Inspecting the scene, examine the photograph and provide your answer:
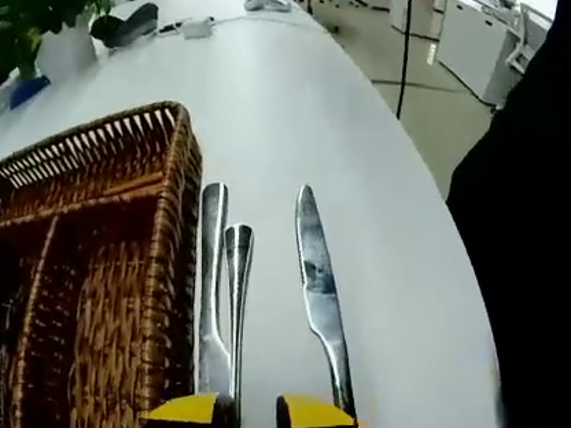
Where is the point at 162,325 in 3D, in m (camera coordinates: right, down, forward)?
(-0.053, 0.048, 0.111)

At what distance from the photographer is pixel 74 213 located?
14.8 centimetres

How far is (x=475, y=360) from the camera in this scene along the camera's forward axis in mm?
136

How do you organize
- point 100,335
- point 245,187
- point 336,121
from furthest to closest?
point 336,121 > point 245,187 > point 100,335

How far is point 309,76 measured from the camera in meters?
0.33

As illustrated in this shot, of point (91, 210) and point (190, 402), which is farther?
point (91, 210)

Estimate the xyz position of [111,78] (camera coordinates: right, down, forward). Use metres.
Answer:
(-0.275, -0.237, 0.381)

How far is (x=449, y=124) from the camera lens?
157.3cm

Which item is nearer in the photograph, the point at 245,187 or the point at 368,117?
the point at 245,187

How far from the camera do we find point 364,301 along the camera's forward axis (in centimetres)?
16.2

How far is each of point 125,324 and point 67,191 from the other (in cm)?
15.8

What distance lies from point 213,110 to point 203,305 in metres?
0.21

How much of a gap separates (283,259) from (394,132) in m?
0.17

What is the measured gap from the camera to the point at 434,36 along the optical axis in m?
2.65

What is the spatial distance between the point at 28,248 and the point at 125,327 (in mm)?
121

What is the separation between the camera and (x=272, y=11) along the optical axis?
55.7 cm

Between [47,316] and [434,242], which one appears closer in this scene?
[47,316]

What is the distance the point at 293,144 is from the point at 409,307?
0.16 m

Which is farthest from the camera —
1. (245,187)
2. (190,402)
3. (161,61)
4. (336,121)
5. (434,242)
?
(161,61)

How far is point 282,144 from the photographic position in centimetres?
24.5

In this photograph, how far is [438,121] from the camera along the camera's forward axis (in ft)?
5.16

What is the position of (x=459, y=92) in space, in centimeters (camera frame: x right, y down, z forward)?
(137.9, -99.9, 185.4)

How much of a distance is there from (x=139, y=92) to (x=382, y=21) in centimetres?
371.3
